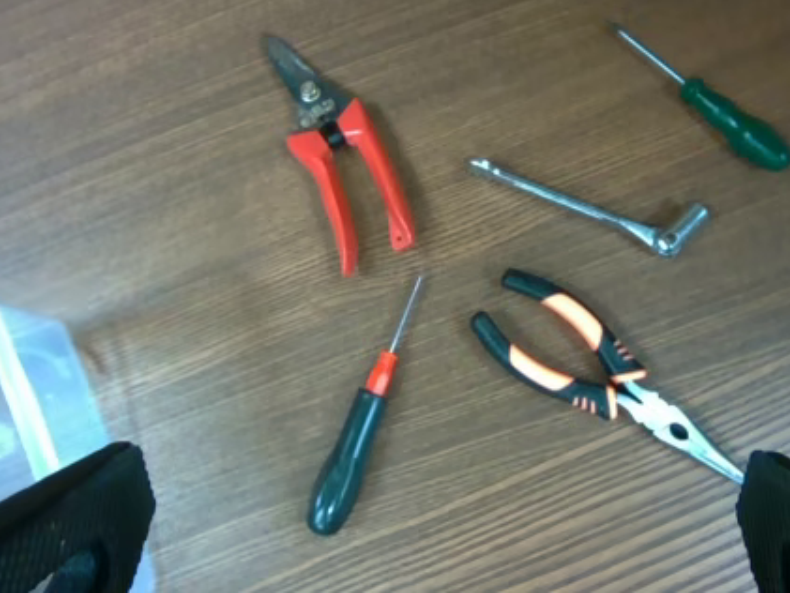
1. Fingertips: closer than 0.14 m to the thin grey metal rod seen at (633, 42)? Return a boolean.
false
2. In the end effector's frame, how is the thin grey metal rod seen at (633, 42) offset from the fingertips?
0.116 m to the right; 0.034 m up; 0.327 m forward
